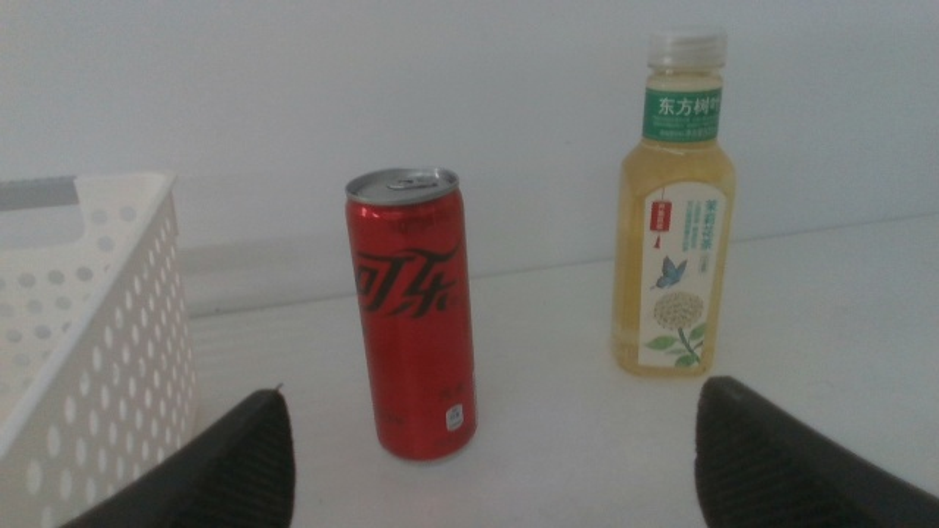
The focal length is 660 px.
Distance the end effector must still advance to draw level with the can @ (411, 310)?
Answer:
177 millimetres
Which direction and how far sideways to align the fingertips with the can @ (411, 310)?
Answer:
30 millimetres to the left
